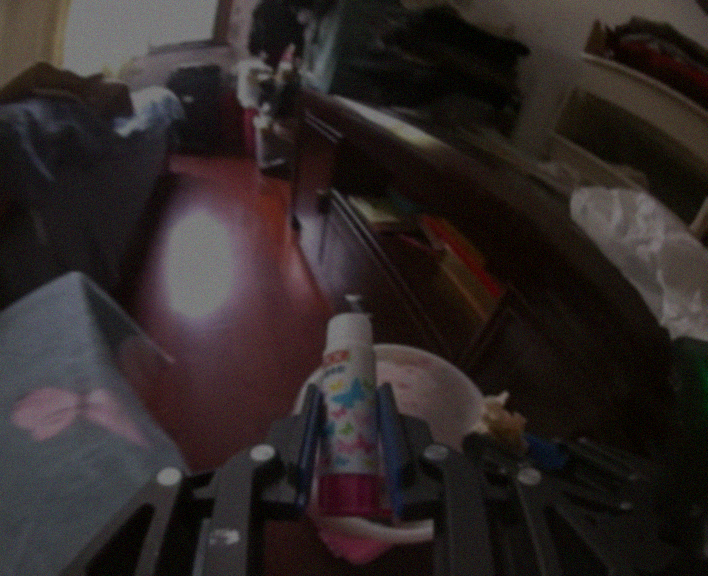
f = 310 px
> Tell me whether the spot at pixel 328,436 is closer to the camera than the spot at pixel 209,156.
Yes.
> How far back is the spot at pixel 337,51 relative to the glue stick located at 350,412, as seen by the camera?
Around 56.1cm.
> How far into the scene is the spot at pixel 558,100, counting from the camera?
Around 40.4cm.
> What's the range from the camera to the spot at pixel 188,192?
Around 154.4cm.
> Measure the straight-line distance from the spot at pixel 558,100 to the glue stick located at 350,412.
Around 62.9cm.
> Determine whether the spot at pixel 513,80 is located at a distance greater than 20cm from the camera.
Yes.
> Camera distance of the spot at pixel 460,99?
Around 49.2cm.
